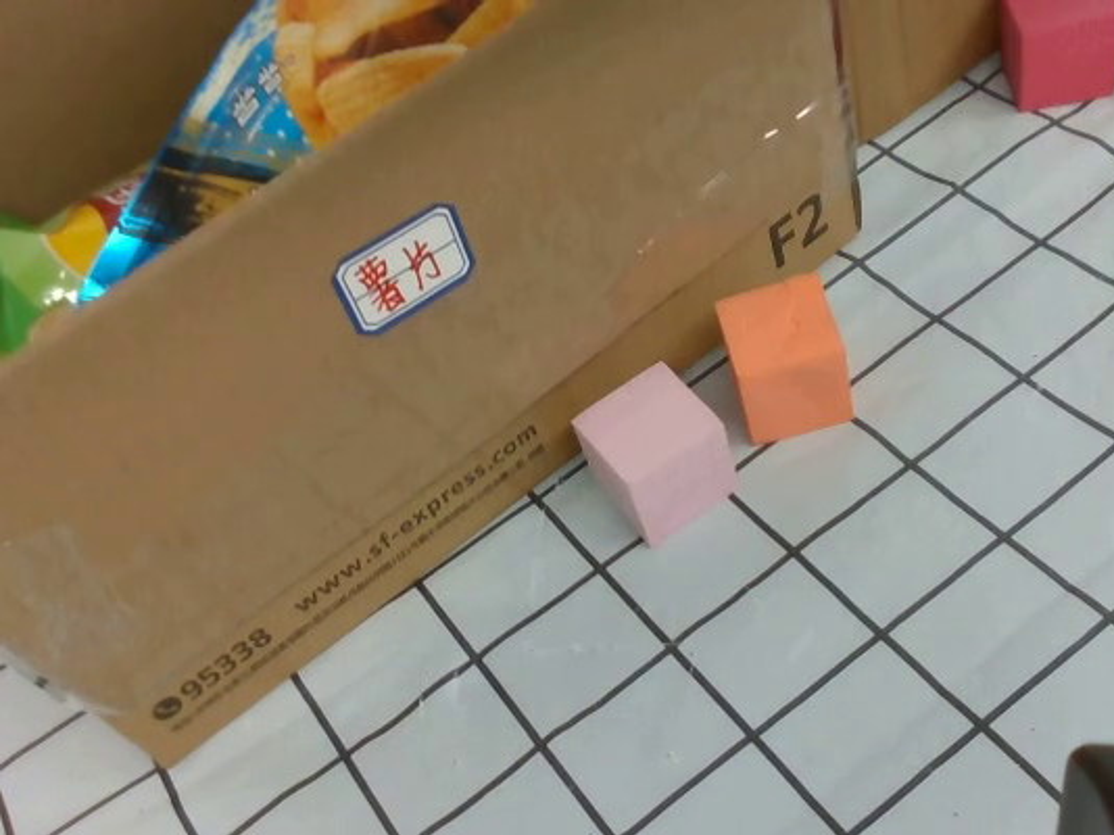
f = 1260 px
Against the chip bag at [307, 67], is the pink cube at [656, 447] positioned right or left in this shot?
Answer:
Right.
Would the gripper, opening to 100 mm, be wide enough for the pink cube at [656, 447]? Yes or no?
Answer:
Yes.
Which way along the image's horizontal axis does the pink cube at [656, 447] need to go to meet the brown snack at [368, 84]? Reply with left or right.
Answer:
Left.
